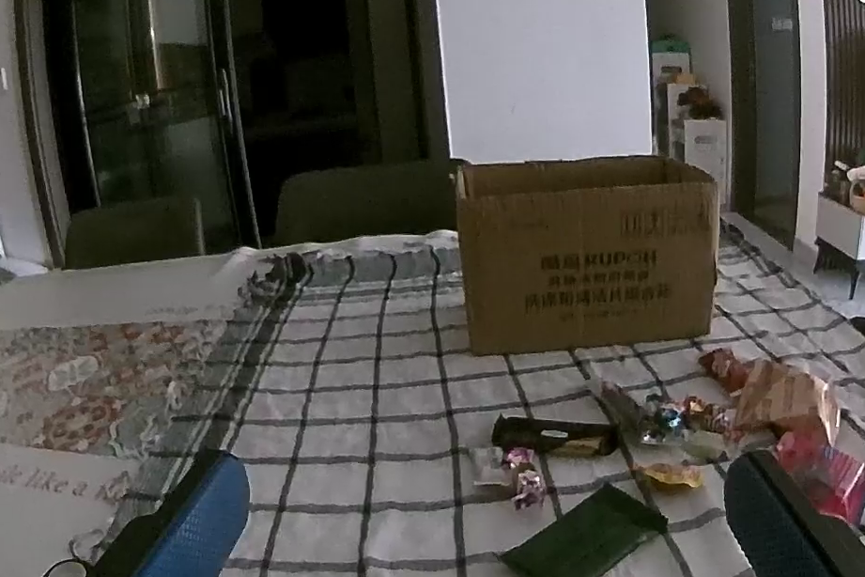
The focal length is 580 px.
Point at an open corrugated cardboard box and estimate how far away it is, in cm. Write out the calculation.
Position in the image: (588, 254)
Endpoints: (461, 262), (718, 246)
Size in pixels = sqrt((718 - 461)^2 + (262 - 246)^2) = 257 px
Actual size: about 22.9 cm
Depth = focal length * actual size / size in pixels = 580 * 22.9 / 257 = 51.7 cm
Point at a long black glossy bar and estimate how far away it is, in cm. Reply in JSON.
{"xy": [555, 437], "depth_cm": 38.7}
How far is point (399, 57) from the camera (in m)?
1.69
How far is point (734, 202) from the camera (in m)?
3.58
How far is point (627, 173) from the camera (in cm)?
60.4
